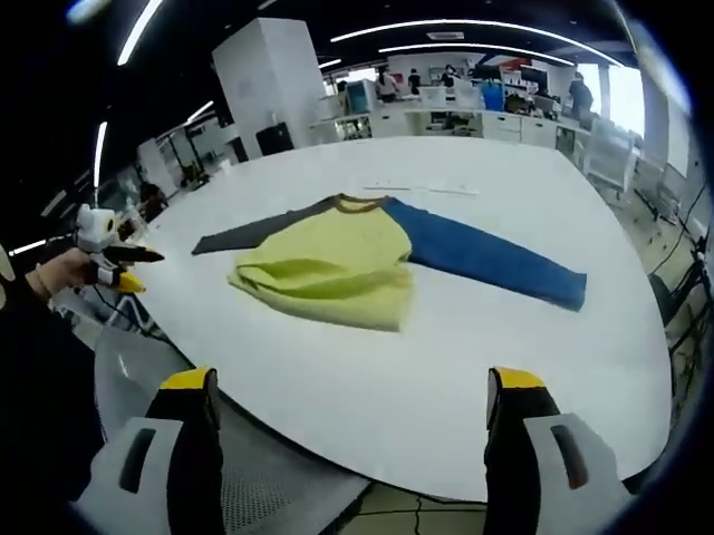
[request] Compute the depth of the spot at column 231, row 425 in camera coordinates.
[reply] 23.8 centimeters
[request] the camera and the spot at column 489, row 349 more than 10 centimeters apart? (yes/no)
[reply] yes
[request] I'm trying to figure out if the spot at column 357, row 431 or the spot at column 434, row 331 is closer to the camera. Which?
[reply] the spot at column 357, row 431
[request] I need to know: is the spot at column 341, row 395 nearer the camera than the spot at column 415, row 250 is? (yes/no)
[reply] yes
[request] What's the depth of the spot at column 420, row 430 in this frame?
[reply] 19.0 centimeters
